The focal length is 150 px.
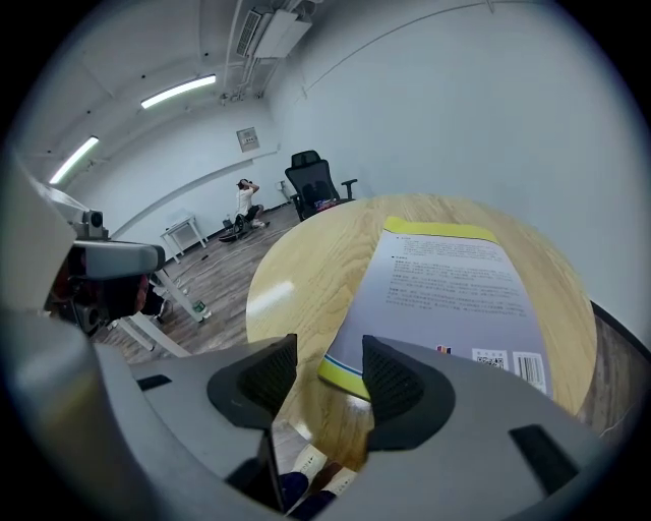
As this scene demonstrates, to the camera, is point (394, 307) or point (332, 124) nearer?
point (394, 307)

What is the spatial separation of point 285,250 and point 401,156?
1714 millimetres

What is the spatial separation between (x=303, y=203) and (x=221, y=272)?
1.41 meters

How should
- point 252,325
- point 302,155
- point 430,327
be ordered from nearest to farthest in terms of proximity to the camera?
point 430,327, point 252,325, point 302,155

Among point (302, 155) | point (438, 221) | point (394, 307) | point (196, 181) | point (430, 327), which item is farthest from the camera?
point (196, 181)

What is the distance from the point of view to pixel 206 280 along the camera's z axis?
68.33 inches

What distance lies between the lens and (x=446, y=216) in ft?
0.92

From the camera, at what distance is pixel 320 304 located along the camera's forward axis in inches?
6.69

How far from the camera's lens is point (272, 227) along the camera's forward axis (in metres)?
2.73

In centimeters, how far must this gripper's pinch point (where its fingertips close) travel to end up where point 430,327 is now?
9.2

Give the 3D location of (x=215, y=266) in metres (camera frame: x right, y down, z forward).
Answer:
(-1.712, 0.049, 2.008)

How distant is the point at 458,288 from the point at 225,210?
14.095 ft

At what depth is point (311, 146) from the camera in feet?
7.69

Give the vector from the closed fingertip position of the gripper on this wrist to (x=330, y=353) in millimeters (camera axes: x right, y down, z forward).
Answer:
(8, 25, 15)

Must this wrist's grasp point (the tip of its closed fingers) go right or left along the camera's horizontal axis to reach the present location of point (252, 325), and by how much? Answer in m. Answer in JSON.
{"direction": "left", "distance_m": 0.083}

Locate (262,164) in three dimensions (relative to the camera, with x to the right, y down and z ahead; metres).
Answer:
(-1.637, -2.448, 3.268)

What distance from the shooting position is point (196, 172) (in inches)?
99.10

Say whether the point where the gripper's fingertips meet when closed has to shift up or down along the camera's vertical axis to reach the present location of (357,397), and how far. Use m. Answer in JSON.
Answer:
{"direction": "down", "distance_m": 0.044}

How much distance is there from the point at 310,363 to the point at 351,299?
78 millimetres

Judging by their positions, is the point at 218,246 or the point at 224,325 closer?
the point at 224,325

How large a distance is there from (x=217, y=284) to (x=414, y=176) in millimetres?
2506

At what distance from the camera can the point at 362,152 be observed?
65.65 inches

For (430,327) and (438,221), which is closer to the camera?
(430,327)

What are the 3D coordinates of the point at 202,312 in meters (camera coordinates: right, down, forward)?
(-1.175, 0.468, 1.162)

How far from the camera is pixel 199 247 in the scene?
2945 mm

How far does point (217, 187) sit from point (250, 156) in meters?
1.09

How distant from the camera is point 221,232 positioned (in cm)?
337.6
